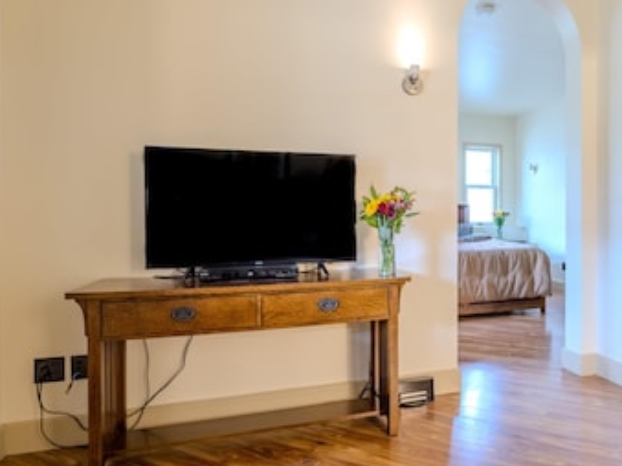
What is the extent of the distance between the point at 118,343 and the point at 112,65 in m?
1.27

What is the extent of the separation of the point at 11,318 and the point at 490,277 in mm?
3818

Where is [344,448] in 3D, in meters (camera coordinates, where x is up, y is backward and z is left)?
(-0.97, -2.32, -0.17)

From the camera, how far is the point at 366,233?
109 inches

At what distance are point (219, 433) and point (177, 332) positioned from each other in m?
0.56

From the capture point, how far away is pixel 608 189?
2.93m

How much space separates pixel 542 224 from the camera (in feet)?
24.4

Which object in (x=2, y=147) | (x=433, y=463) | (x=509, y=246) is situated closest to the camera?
(x=433, y=463)

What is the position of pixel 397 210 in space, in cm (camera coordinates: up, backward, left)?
(11, -246, -44)

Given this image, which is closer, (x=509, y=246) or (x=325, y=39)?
(x=325, y=39)

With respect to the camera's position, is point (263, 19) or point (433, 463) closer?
point (433, 463)

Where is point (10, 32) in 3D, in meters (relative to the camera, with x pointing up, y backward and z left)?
(0.88, -2.55, 1.26)

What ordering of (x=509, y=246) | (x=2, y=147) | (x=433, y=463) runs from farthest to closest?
1. (x=509, y=246)
2. (x=2, y=147)
3. (x=433, y=463)

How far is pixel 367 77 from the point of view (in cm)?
278

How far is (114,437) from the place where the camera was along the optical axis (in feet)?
8.06

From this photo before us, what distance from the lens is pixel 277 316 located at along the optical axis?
2.28m

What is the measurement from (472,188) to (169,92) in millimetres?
6415

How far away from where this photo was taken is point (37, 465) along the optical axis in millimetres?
2436

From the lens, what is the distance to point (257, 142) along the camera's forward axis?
2690 millimetres

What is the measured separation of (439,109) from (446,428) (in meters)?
1.73

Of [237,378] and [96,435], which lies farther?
[237,378]

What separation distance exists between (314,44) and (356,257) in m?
1.15

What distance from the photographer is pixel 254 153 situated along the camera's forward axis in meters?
2.46
